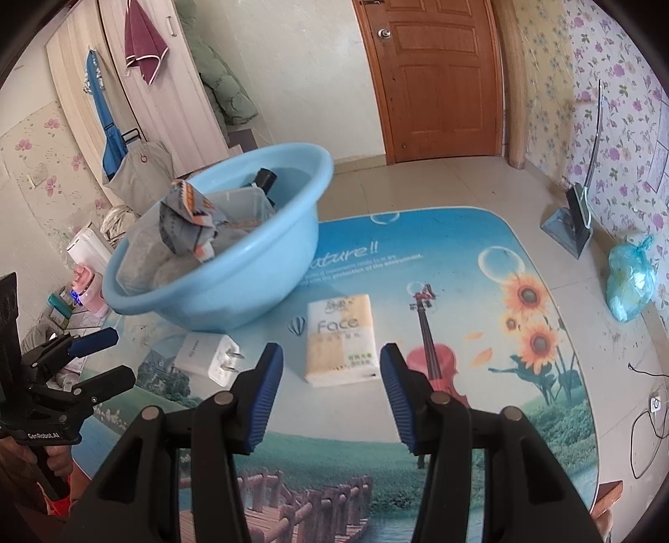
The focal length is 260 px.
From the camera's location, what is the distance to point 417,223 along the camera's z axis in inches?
10.19

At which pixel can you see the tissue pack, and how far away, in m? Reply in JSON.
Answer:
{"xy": [340, 339], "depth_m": 0.161}

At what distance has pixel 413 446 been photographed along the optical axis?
0.065 m

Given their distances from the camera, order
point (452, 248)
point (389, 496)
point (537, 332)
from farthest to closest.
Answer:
point (452, 248), point (537, 332), point (389, 496)

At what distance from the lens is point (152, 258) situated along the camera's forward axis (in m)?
0.145

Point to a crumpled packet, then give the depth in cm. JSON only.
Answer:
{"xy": [188, 222], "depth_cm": 12.7}

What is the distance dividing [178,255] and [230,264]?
0.177 feet

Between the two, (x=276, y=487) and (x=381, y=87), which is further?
(x=381, y=87)

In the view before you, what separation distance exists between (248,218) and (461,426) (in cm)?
16.4

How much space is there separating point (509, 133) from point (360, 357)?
1.835m

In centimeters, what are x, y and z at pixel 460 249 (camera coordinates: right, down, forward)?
(12.1, -3.0, 21.8)

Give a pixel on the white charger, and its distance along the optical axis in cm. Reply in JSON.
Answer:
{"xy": [209, 359], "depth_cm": 16.8}

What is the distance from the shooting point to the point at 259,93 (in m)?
1.124

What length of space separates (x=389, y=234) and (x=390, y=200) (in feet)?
3.439

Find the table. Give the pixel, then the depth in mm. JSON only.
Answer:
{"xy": [481, 259], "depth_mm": 205}

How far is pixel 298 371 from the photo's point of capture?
0.175m

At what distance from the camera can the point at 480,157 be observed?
4.485 feet

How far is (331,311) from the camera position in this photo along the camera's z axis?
0.178m

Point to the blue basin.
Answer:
(251, 267)

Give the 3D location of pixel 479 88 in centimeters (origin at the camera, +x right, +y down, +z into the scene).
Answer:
(90.2, -118.3, 103.3)

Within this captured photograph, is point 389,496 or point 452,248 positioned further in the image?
point 452,248

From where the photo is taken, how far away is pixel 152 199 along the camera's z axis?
741mm
